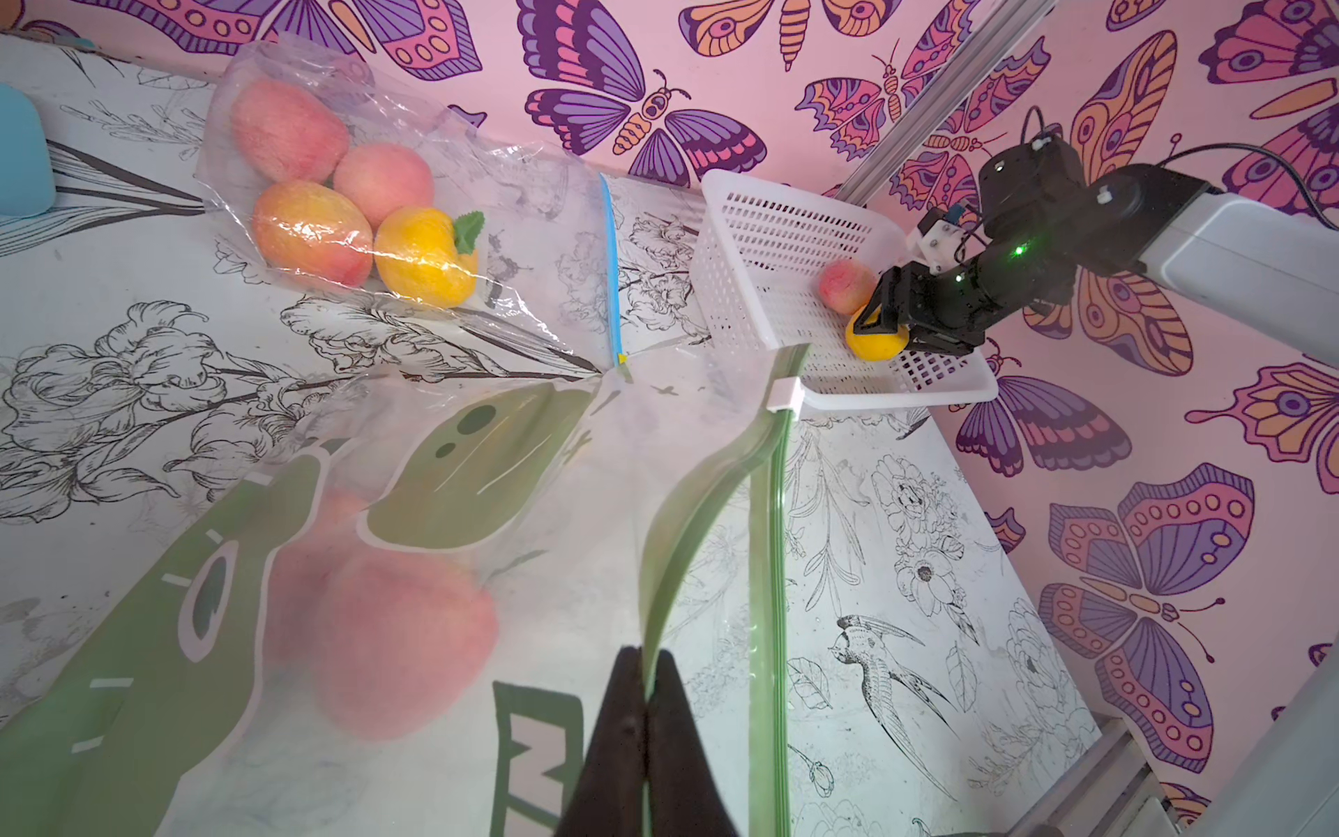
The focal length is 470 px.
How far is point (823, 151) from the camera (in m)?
0.701
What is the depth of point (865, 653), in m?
0.423
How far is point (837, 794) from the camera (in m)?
0.353
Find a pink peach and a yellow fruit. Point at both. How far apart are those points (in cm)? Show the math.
Pink peach: pixel (383, 176), depth ≈ 34.9 cm
Yellow fruit: pixel (425, 271), depth ≈ 33.6 cm
Offset across the image ≈ 7.9 cm
Depth offset = 34.9 − 33.6 = 1.3 cm
Distance = √(offset across the image² + depth offset²) = √(7.9² + 1.3²) = 8.0 cm
